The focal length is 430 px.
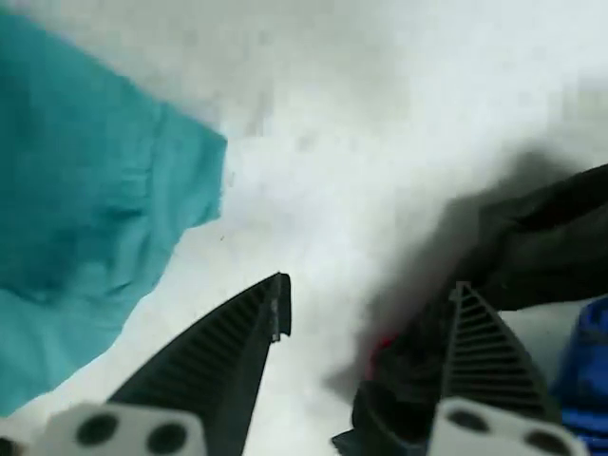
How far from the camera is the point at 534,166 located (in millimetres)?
162

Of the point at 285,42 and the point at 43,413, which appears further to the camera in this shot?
the point at 43,413

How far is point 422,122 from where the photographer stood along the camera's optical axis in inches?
6.16

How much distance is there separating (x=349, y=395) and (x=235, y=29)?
17.0cm

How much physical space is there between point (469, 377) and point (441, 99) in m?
0.102

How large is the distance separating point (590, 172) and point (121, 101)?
0.540 feet

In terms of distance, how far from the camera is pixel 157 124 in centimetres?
15.8

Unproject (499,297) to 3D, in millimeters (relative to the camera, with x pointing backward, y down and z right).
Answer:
(-150, 24, 65)

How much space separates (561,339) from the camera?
133 mm

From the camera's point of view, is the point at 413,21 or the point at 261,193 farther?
the point at 261,193

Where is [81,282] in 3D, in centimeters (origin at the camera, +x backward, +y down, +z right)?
(-18.3, 2.3, -9.9)

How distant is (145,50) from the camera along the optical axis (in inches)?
5.86

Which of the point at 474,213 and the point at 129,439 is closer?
the point at 129,439

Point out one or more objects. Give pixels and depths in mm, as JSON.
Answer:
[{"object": "black garment", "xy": [541, 248], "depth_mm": 146}]

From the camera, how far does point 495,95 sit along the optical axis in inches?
5.99

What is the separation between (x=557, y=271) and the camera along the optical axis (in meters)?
0.144

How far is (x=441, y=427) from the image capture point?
72mm
